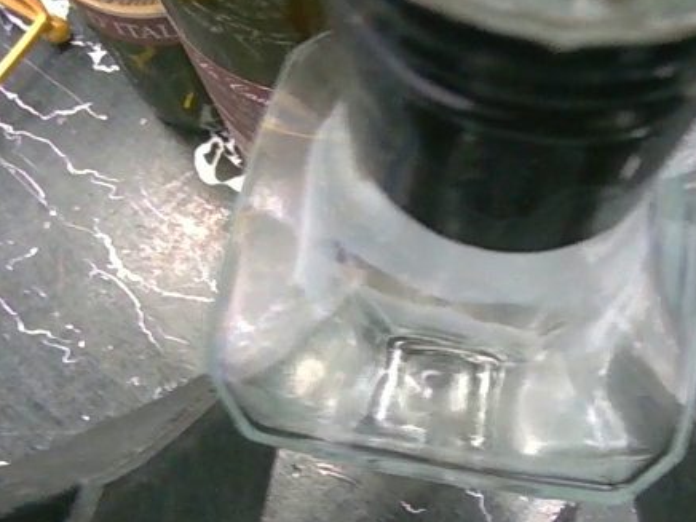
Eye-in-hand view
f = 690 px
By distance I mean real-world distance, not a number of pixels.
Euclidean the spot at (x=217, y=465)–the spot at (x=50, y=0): 303 mm.
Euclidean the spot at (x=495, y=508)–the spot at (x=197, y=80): 201 mm.
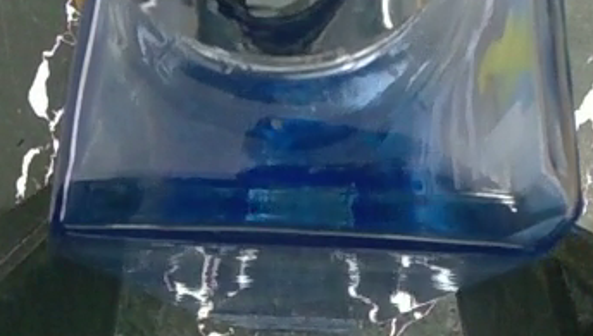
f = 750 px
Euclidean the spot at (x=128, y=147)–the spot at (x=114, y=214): 8 mm.
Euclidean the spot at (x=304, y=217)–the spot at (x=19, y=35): 274 mm.
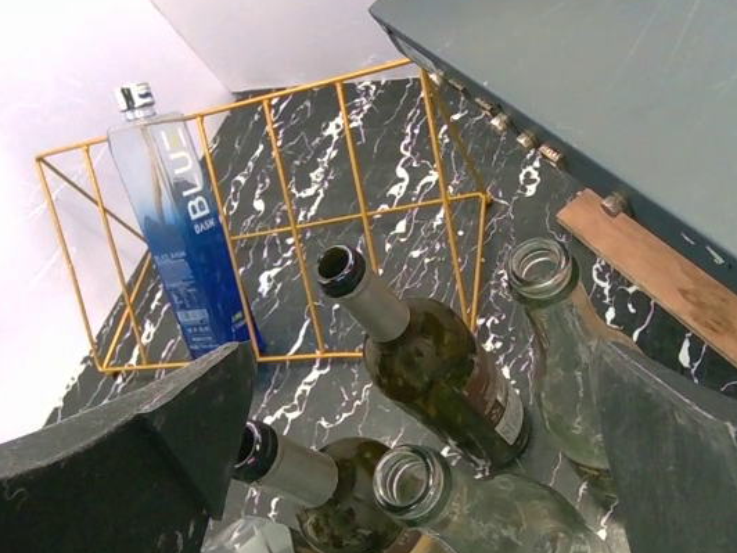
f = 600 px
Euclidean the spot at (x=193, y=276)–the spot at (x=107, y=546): 586 mm.
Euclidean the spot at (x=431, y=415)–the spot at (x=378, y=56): 606 mm.
